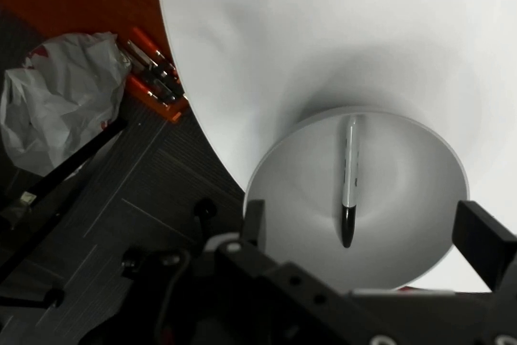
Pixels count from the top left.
The plastic bag at [61, 97] lies, in relation to the marker at [350, 174], on the left side of it in the image.
toward the marker at [350, 174], the camera-relative depth direction for the plastic bag at [61, 97]: closer
In this shot, the vertical image direction of the marker at [350, 174] with respect to the plastic bag at [61, 97] is down.
